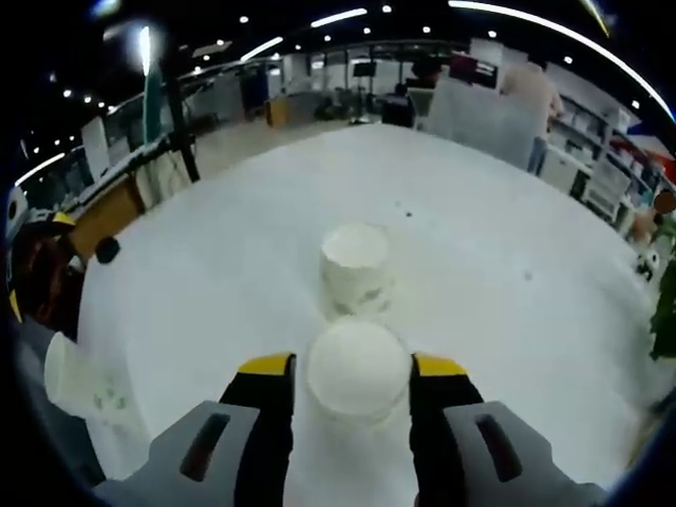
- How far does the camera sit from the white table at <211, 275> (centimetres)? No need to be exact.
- 24 centimetres
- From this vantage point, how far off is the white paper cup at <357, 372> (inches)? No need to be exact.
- 4 inches
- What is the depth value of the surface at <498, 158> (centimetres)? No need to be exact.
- 62 centimetres
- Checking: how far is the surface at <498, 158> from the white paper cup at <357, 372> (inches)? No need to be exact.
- 34 inches
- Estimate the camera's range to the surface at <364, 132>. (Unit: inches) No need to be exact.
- 29 inches
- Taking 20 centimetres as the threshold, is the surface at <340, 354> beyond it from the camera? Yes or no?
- no
